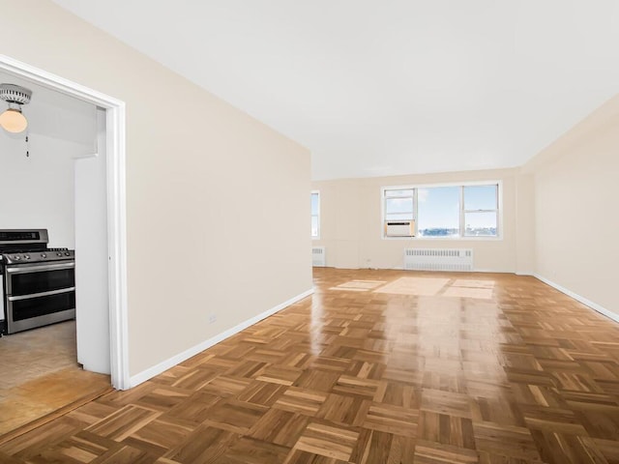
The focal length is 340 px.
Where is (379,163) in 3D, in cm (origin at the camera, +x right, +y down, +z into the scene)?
(152, -148, 739)

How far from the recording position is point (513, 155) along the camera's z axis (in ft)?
21.5

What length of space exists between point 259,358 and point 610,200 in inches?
177

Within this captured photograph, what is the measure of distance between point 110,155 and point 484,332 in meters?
3.84

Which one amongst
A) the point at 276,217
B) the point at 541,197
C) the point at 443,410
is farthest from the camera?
the point at 541,197

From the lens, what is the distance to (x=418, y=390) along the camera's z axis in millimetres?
2330

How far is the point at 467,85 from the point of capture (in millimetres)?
3350

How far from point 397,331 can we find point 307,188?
289 centimetres

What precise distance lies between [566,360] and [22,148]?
638 cm

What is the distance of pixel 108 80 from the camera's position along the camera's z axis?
7.60ft

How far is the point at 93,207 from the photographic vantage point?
8.81 ft

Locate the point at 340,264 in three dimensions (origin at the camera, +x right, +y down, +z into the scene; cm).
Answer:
(89, 92, 960)

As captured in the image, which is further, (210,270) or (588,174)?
(588,174)

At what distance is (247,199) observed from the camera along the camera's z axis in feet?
12.9

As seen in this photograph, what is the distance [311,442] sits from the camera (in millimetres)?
1771

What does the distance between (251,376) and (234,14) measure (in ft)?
8.29

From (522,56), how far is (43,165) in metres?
5.65

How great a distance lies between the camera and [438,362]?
281 centimetres

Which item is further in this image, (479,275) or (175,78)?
(479,275)

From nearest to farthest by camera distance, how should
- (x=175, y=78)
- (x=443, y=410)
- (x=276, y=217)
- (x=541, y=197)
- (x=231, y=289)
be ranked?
(x=443, y=410), (x=175, y=78), (x=231, y=289), (x=276, y=217), (x=541, y=197)

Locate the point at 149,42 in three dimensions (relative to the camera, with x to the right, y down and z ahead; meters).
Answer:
(-1.15, -1.37, 2.45)

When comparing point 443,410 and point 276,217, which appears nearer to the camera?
point 443,410

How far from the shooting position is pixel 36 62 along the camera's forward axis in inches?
74.1
